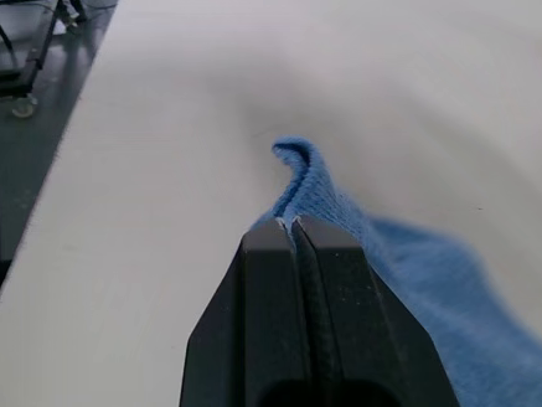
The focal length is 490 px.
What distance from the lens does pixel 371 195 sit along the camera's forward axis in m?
0.219

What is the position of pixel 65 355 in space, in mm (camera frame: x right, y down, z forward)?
(-72, 53, 170)

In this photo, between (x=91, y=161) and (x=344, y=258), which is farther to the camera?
(x=91, y=161)

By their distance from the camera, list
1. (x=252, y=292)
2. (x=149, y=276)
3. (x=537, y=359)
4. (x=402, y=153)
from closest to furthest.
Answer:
(x=252, y=292)
(x=537, y=359)
(x=149, y=276)
(x=402, y=153)

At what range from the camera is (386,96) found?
0.279m

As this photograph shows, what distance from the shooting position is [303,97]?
0.283 m

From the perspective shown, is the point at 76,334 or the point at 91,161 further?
the point at 91,161

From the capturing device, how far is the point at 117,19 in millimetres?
386

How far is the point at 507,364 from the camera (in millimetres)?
146

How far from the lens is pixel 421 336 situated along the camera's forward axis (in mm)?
65

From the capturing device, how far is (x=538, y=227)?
0.201 meters

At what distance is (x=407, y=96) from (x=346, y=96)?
0.034 metres

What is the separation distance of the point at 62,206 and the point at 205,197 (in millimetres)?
68

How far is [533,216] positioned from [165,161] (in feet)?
0.557

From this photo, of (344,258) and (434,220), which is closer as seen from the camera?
(344,258)

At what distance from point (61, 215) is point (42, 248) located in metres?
0.021

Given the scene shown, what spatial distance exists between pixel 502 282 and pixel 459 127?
0.327 ft

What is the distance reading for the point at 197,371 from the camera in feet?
0.202

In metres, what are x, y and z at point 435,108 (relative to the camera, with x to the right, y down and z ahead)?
(0.090, -0.052, 0.267)

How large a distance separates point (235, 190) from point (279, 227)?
0.143m

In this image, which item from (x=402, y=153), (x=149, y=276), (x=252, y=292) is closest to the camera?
(x=252, y=292)

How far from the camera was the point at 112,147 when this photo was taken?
0.847 feet

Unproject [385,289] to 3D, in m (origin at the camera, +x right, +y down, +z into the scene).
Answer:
(0.016, 0.012, 0.071)
